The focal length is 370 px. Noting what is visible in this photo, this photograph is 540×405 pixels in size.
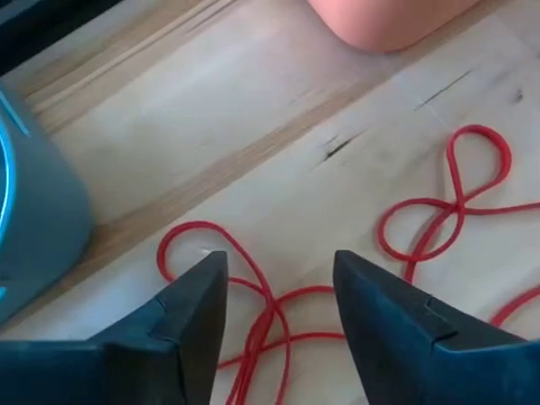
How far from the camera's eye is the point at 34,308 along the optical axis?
0.13 m

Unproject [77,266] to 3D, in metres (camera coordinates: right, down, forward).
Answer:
(-0.073, 0.024, 0.133)

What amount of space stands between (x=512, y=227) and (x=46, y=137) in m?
0.17

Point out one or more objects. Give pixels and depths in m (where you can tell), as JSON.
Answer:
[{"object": "grey-blue basket", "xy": [14, 191], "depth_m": 0.079}, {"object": "red band", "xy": [461, 208]}]

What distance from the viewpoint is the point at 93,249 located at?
13.5 centimetres

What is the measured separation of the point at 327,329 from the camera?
0.13m

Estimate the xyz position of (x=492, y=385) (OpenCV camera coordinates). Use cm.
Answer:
(2.8, 2.3, 4.7)

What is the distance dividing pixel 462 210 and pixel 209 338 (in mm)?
106

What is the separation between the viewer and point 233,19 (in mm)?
152

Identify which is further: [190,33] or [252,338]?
[190,33]

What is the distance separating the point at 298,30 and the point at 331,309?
0.365 ft

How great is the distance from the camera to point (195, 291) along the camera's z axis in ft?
0.25

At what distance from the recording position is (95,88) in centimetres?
14.7

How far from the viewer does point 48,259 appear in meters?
0.11

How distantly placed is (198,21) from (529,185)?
145mm

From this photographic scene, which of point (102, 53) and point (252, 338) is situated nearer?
point (252, 338)

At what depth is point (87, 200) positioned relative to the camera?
0.13 meters
